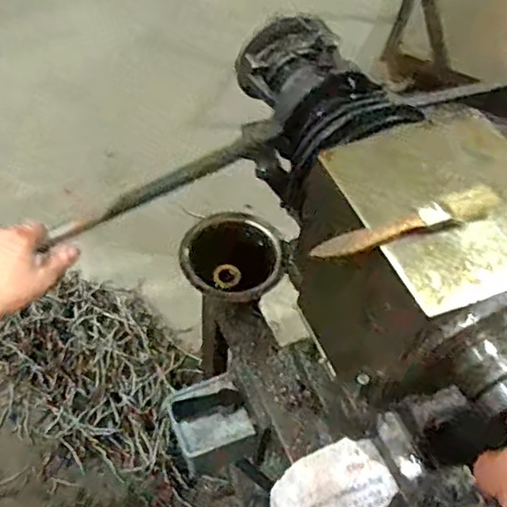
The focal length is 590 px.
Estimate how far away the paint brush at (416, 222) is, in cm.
44.8
